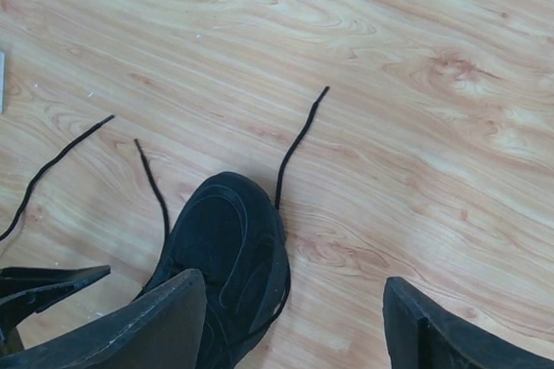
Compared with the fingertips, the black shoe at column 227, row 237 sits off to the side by six centimetres left.
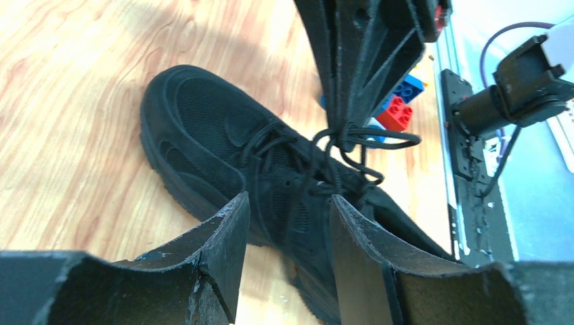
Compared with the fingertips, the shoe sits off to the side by four centimetres left.
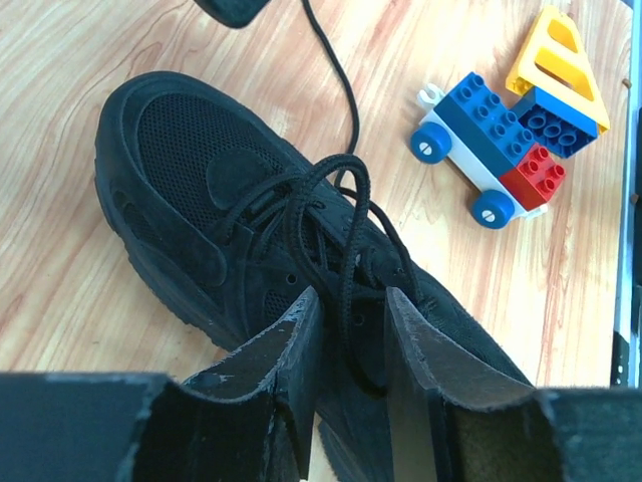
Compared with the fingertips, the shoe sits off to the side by five centimetres left.
